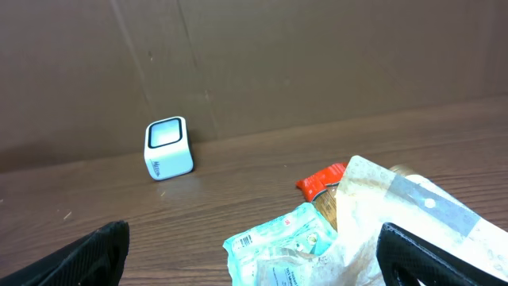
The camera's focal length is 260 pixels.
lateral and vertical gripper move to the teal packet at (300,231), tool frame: Right by 2.2 inches, then down by 5.7 inches.
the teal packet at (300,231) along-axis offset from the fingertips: 6.1 inches.
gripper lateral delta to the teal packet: Right by 2.2 inches.
